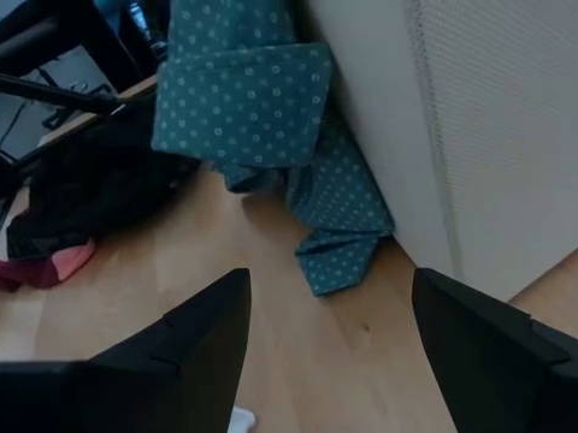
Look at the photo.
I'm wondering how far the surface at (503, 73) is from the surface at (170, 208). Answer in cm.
36.2 centimeters

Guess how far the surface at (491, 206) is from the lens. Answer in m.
0.160 meters

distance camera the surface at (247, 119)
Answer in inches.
7.5 inches

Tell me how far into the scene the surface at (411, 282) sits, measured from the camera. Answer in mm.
257 millimeters

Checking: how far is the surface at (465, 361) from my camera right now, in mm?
78 millimeters

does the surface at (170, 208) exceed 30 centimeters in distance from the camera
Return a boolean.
true

